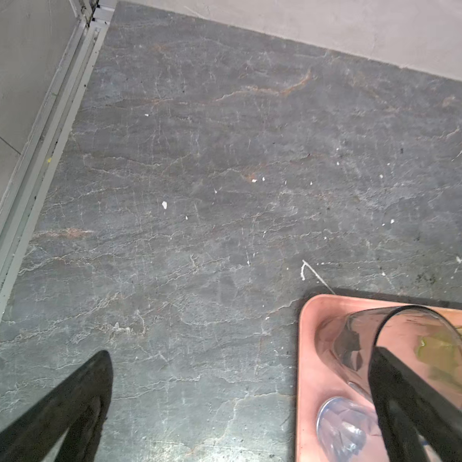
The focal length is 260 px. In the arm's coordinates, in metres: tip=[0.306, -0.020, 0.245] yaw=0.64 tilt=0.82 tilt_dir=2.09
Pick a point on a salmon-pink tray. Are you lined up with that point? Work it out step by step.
Salmon-pink tray: pixel (320, 384)
Going straight down, the gripper lands at: (214, 335)
Error right in the image ≈ 0.128 m
Error up in the image ≈ -0.053 m
Image right, in the arm's axes = (cos(yaw), sin(yaw)) = (cos(0.64), sin(0.64)) = (0.802, 0.597)
Image up, in the arm's axes = (-sin(yaw), cos(yaw)) = (-0.597, 0.802)
Move = error right * image right + error up * image up = 0.128 * (0.802, 0.597) + (-0.053) * (-0.597, 0.802) = (0.134, 0.034) m
Goal = tip + move = (0.306, -0.020) + (0.134, 0.034) = (0.440, 0.014) m
Length of the move = sqrt(0.134^2 + 0.034^2) = 0.138 m
Lined up (within 0.02 m)? 0.138 >= 0.02, so no
